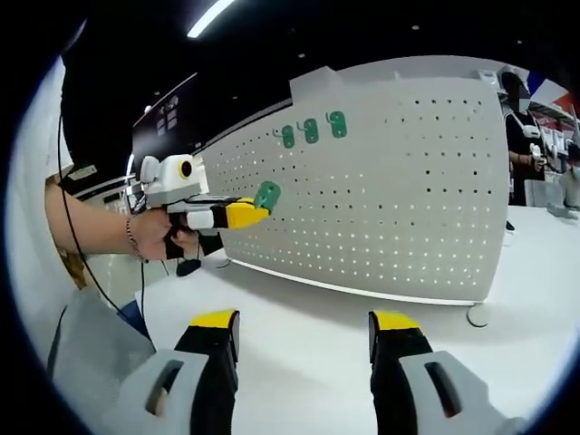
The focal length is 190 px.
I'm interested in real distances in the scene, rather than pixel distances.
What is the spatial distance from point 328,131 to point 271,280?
36.4 centimetres

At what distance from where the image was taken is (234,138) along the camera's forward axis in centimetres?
41.8

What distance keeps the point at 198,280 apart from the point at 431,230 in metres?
0.598

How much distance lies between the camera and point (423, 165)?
0.223 metres

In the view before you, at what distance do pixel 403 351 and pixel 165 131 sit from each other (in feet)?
3.312

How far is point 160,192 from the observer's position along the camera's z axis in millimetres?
195

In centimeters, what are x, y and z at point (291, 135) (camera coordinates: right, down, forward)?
(-1.6, -16.2, 32.9)

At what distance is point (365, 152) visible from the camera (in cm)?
26.8

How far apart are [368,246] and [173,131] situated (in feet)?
2.849

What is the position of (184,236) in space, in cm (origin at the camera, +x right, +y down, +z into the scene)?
(-15.1, 1.8, 21.8)

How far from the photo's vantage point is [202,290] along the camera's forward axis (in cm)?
45.1

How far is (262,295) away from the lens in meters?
0.406

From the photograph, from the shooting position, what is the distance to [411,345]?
0.188 ft

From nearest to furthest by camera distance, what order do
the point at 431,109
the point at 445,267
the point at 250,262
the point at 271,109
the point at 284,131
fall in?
the point at 431,109 → the point at 445,267 → the point at 284,131 → the point at 250,262 → the point at 271,109

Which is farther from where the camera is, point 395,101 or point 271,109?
point 271,109

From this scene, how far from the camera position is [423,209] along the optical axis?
24.3 cm

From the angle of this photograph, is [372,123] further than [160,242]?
Yes

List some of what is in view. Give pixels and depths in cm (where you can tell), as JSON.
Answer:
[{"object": "white table", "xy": [316, 299], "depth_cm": 36.8}, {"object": "pegboard", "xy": [408, 190], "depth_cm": 24.9}, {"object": "person", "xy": [520, 119]}, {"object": "mounted hooks", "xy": [312, 130], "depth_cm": 30.4}]
